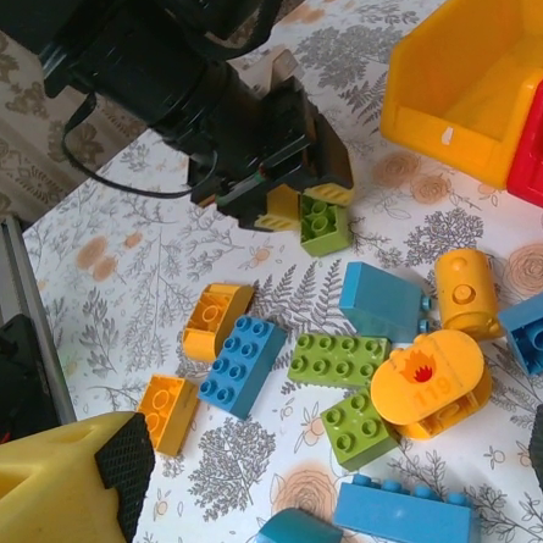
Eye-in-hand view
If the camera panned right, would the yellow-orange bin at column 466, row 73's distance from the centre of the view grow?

no

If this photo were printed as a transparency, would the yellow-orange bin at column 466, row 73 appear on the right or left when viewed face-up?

right

